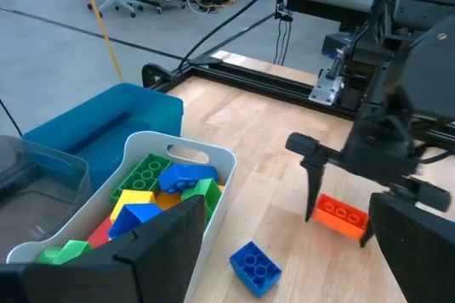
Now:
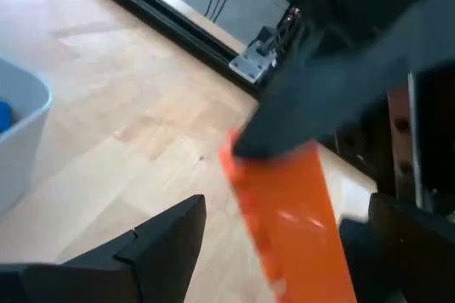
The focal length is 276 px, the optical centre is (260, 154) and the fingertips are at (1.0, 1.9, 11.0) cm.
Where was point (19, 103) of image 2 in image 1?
[220, 166]
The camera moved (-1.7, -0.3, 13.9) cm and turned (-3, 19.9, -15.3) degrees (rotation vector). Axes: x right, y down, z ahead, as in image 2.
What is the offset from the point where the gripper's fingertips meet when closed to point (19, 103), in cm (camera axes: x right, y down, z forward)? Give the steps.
Match in image 1: (220, 166)
Lens distortion: small
Corrected for the turn = (220, 166) rotated by (3, -19.9, 15.3) degrees = (114, 126)
Parallax in x = 114 − 19 = 95 px
Pixels from centre = 114 − 260 = -146 px
Depth = (focal length × move right − pixels from centre × move ahead) ÷ parallax = (276 × (-1.7) − (-146) × 13.9) ÷ 95 = (-469.2 − (-2029.4)) ÷ 95 = 1560.2 ÷ 95 = 16.4 cm
Right of the camera ≈ -14.5 cm
Down from the camera ≈ -3.1 cm
Offset = (right, down, depth) − fingertips = (-14.5, -3.1, 16.4) − (1.0, 1.9, 11.0) = (-15.5, -5.0, 5.4) cm
Between the fingers? no
